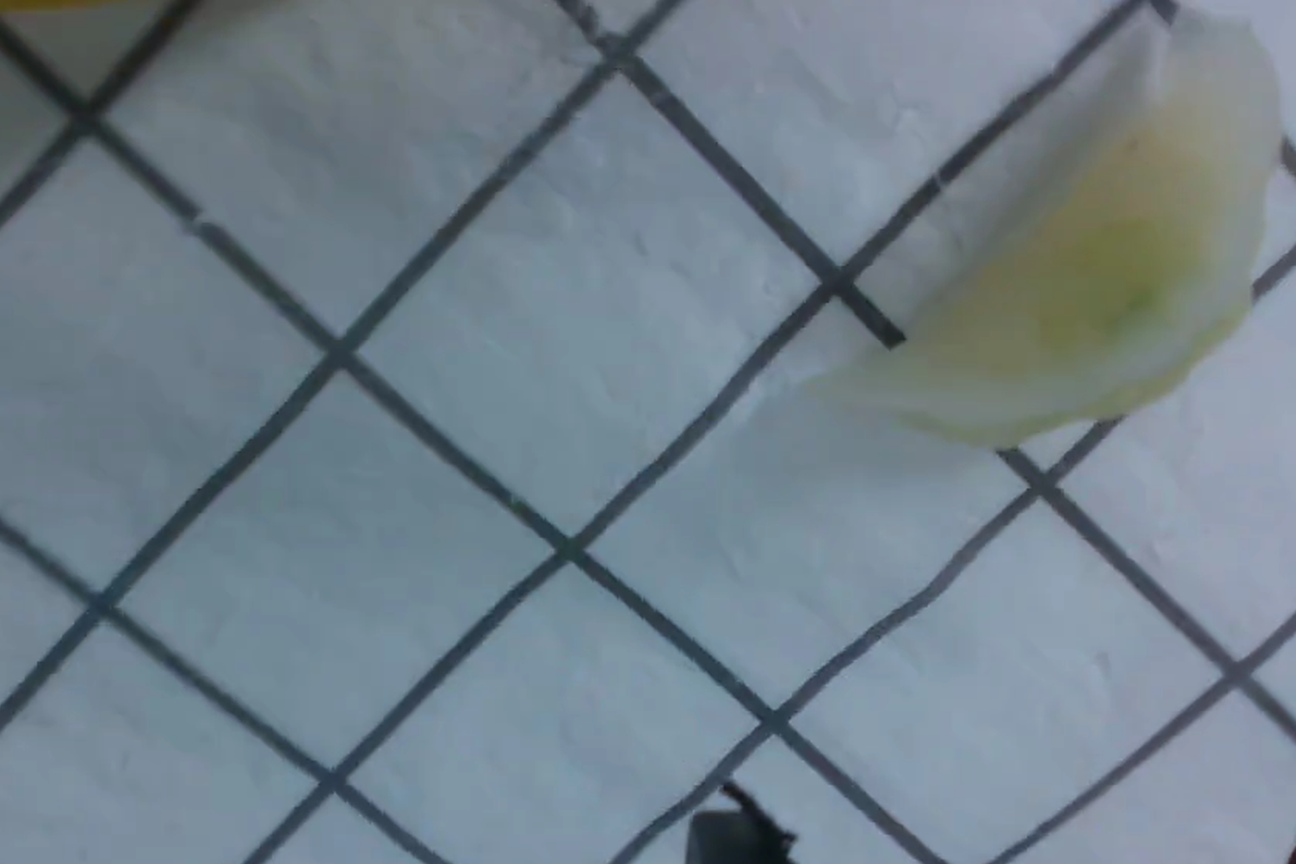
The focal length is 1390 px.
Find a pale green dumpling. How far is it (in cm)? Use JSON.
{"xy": [1077, 323], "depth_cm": 17.9}
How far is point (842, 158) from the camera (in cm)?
17.2
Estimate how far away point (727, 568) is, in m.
0.187
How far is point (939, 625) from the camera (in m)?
0.191
